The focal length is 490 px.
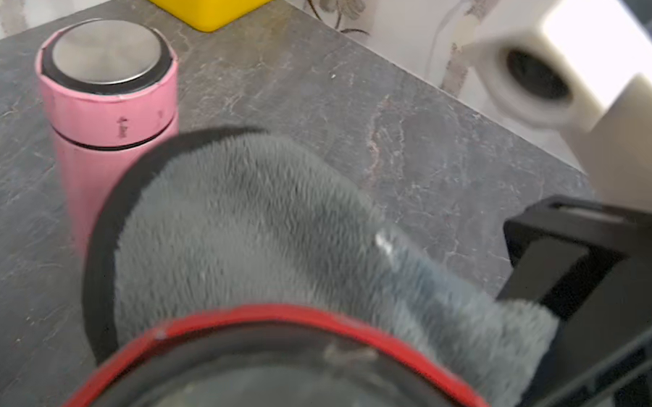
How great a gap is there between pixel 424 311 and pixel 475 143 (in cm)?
51.2

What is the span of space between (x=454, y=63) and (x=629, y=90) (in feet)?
2.03

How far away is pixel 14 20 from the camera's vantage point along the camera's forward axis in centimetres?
56.0

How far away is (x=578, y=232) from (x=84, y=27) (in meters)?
0.22

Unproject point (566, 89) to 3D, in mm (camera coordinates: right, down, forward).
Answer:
(58, -27, 124)

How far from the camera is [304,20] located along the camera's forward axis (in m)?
0.70

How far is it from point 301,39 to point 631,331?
0.60 m

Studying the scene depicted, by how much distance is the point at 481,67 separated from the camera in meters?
0.14

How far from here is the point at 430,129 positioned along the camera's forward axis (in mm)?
597

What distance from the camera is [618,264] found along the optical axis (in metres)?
0.14

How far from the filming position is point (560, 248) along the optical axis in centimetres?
16.1

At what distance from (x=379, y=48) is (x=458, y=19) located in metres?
0.13

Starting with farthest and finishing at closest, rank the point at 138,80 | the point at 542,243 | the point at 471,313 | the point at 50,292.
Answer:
the point at 50,292 → the point at 138,80 → the point at 542,243 → the point at 471,313

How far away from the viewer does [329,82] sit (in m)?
0.62

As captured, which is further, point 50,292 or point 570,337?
point 50,292

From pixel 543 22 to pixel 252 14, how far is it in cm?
62.6

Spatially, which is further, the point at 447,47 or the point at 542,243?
the point at 447,47

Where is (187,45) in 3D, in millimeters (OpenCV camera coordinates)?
(-179, -193, 599)

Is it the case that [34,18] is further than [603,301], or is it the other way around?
[34,18]

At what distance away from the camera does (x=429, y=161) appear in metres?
0.56

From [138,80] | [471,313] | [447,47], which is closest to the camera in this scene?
[471,313]

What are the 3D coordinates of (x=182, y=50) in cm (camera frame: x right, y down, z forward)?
(-18.5, -18.5, 59.2)

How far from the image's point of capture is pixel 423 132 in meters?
0.59
